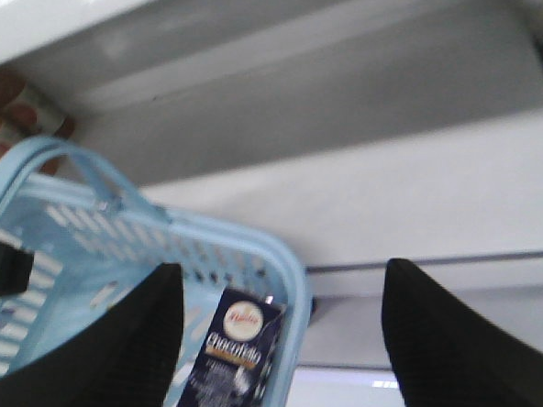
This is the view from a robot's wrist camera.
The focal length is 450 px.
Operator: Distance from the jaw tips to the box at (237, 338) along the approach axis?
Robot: 11.9 centimetres
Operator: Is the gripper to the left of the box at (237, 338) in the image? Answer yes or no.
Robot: no
